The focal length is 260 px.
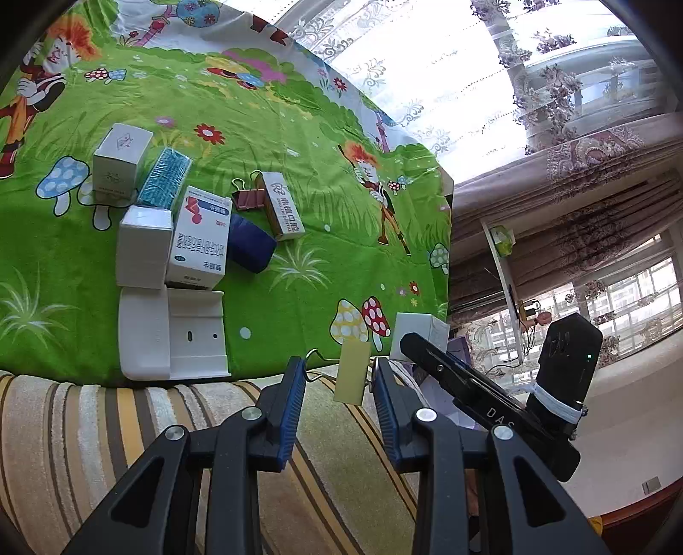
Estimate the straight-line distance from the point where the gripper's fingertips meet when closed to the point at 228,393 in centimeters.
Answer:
7.5

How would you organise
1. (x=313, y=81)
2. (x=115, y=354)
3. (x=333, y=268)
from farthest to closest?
(x=313, y=81) > (x=333, y=268) > (x=115, y=354)

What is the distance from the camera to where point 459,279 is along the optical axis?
172.2 centimetres

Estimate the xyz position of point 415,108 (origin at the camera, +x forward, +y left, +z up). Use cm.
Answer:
(64.5, -24.6, 58.6)

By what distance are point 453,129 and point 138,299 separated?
1027 millimetres

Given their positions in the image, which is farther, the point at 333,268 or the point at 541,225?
the point at 541,225

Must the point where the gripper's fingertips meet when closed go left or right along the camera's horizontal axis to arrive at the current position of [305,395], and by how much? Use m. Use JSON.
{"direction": "left", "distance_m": 0.022}

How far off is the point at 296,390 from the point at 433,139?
3.292 ft

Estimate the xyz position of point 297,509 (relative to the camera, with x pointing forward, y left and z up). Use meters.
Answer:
(0.103, 0.020, -0.111)

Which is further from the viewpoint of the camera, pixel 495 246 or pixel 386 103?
pixel 495 246

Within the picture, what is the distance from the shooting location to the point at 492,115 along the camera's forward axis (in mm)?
654

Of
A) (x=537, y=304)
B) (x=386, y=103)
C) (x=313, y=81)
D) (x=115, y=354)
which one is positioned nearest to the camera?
(x=115, y=354)

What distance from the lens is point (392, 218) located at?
0.494m

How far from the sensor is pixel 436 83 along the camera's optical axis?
0.555m

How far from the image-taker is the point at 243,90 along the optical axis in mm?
297

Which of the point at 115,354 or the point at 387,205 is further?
the point at 387,205

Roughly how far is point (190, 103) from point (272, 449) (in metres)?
0.355

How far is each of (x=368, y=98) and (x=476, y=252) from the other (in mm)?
1363

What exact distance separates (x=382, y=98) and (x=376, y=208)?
44.4 cm

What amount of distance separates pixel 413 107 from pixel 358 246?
0.622 m

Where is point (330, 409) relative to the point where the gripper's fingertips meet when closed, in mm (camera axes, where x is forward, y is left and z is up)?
(44, 4, -46)

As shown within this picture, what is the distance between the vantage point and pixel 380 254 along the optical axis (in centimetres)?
40.3

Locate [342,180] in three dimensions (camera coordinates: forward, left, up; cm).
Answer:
(40.1, -1.0, 18.7)

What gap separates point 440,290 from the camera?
0.530m

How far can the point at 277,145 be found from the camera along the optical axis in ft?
1.017

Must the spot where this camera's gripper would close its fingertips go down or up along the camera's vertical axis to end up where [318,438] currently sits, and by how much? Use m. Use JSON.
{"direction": "down", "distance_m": 0.054}

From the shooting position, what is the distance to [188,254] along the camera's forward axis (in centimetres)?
15.1
